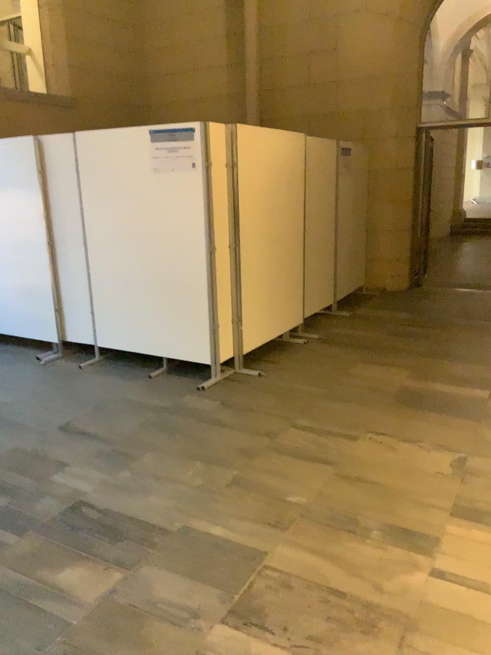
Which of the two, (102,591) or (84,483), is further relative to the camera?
(84,483)

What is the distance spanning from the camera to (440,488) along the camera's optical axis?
2.69 meters

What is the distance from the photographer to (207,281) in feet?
13.4

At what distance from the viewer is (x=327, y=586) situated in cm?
207

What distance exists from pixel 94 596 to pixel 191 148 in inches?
116

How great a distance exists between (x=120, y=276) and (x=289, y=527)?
9.02 ft

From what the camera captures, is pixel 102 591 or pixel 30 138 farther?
pixel 30 138

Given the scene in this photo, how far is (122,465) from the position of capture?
301 cm

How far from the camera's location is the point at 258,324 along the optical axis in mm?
4695

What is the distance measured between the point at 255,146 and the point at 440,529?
314 centimetres

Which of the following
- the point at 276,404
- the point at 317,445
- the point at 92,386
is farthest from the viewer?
the point at 92,386

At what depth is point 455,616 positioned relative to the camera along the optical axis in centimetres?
191

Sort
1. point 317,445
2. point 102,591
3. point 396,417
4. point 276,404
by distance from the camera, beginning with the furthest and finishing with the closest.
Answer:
point 276,404 > point 396,417 > point 317,445 > point 102,591

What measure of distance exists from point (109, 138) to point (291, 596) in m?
3.52

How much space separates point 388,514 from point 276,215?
9.62 ft

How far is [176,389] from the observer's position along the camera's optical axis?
4109mm

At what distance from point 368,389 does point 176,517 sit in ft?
6.48

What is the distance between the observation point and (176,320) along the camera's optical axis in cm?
434

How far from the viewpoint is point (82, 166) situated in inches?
175

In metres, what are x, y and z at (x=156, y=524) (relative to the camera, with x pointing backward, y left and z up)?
(-2.47, 0.40, -0.93)

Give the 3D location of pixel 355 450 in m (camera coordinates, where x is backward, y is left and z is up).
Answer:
(-3.11, -0.64, -0.74)

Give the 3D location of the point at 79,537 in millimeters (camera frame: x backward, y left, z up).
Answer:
(-2410, 733, -963)
